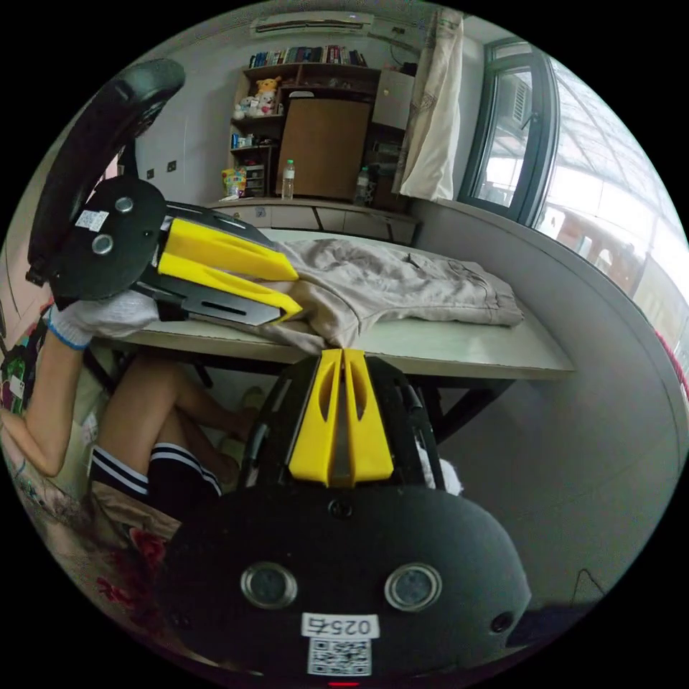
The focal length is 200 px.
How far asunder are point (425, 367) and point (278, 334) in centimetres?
18.2

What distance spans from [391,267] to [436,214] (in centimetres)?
107.0

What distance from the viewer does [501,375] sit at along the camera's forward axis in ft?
0.872

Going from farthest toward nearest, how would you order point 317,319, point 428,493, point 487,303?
point 487,303 > point 317,319 > point 428,493

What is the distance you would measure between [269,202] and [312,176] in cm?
37.8

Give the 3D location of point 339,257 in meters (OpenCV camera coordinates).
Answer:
(-0.015, -0.182, 0.364)

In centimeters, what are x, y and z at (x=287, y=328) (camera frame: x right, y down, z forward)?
(-6.6, -2.6, 21.7)

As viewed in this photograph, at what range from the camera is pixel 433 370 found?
25.0 centimetres

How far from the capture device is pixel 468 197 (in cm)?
111.0

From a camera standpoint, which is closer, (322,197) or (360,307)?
(360,307)

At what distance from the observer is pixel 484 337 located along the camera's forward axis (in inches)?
11.51

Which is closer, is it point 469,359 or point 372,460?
point 372,460

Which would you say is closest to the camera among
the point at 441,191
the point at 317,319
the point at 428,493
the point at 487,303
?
the point at 428,493

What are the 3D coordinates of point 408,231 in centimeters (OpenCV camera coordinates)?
(42.6, -84.7, 123.9)

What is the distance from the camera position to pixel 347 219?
118.5 cm

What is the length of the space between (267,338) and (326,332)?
69mm

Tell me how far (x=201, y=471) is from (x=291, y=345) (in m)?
0.431

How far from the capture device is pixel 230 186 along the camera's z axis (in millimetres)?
1108

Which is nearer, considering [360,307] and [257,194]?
[360,307]

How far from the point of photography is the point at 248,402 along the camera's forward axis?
1059mm

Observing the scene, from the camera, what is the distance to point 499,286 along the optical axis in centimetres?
35.0

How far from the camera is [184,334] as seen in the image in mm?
198

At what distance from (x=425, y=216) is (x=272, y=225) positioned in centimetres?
105.1
